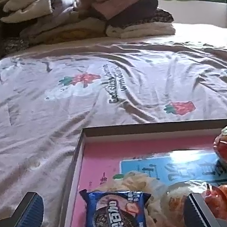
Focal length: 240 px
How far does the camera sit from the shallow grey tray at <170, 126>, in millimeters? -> 389 millimeters
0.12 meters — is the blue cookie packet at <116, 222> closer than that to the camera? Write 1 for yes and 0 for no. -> 0
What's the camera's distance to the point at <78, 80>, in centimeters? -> 64.1 centimeters
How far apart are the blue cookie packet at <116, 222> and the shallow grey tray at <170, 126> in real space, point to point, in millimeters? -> 235 millimeters
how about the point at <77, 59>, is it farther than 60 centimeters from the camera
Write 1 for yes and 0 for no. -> 1
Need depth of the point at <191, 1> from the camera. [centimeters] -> 260.2 centimeters
